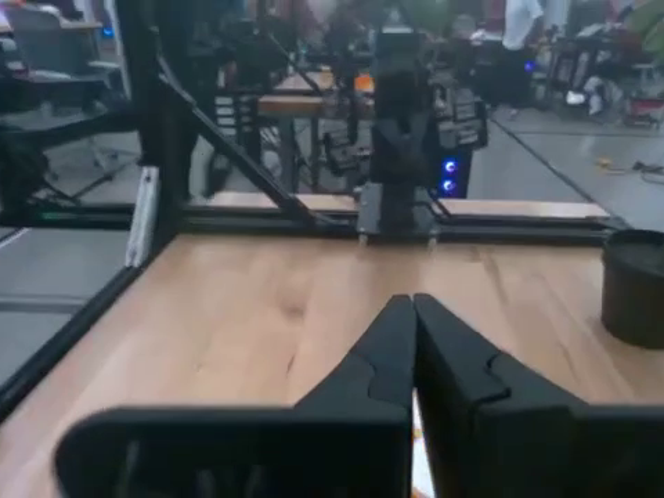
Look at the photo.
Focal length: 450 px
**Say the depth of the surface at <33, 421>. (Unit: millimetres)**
about 396 millimetres

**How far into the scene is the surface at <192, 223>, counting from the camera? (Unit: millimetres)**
about 721 millimetres

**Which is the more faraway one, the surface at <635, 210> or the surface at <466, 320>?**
the surface at <635, 210>

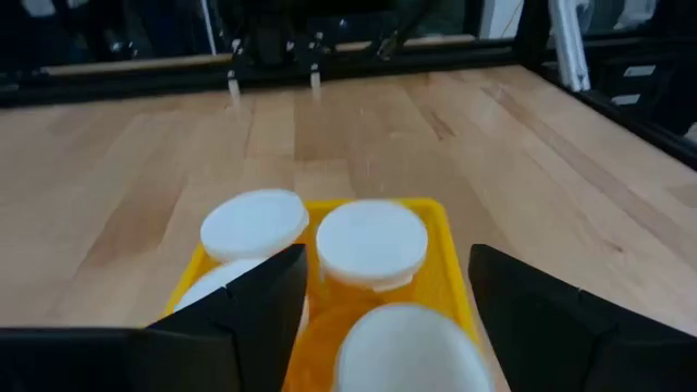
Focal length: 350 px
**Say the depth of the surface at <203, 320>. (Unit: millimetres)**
about 61 millimetres

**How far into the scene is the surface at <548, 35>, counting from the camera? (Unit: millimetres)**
about 472 millimetres

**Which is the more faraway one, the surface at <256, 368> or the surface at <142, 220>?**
the surface at <142, 220>

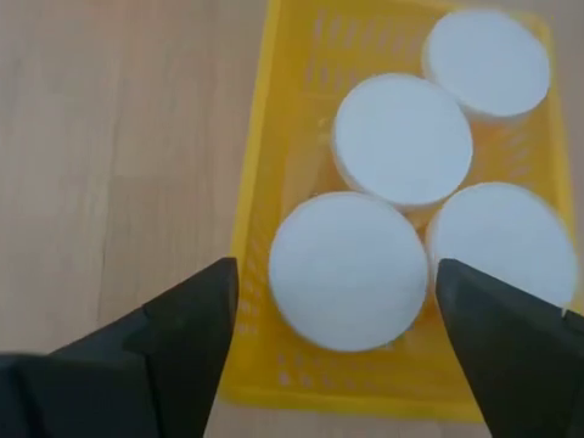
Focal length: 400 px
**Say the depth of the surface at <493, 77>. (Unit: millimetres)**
about 133 millimetres

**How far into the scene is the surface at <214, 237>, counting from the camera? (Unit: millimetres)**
about 173 millimetres

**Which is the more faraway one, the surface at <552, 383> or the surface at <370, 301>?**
the surface at <370, 301>

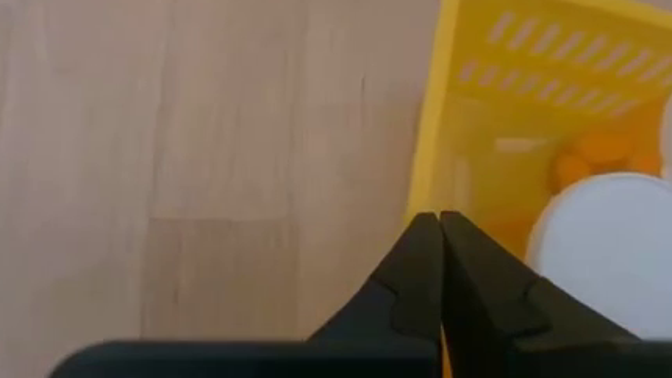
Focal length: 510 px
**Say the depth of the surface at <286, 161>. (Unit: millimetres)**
about 163 millimetres

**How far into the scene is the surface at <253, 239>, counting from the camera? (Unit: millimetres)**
about 159 millimetres

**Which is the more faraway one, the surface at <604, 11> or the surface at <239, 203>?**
the surface at <239, 203>

